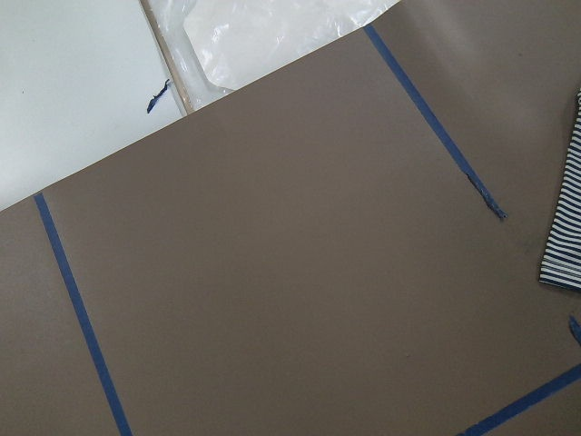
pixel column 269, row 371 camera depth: 39.0 cm.
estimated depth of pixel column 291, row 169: 43.7 cm.
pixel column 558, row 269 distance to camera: 38.7 cm.
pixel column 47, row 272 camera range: 43.1 cm.
